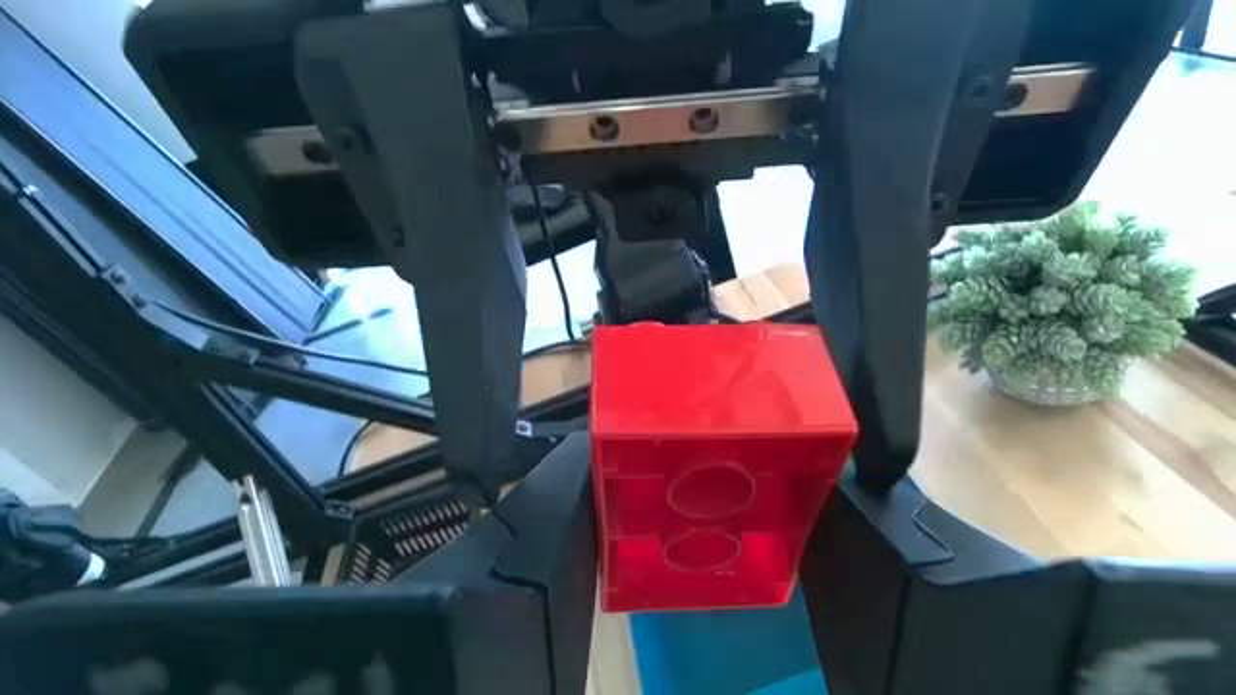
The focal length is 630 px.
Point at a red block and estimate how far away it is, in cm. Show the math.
Position in the image: (723, 423)
Edges: (593, 468), (843, 464)
Apparent span = sqrt((843 - 593)^2 + (468 - 464)^2) = 250 px
Actual span: about 3.3 cm
Depth = focal length * actual span / apparent span = 630 * 3.3 / 250 = 8.3 cm
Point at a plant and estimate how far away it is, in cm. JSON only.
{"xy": [1067, 302], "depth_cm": 38.3}
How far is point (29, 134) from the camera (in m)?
2.103
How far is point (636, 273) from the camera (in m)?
0.483
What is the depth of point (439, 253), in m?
0.099
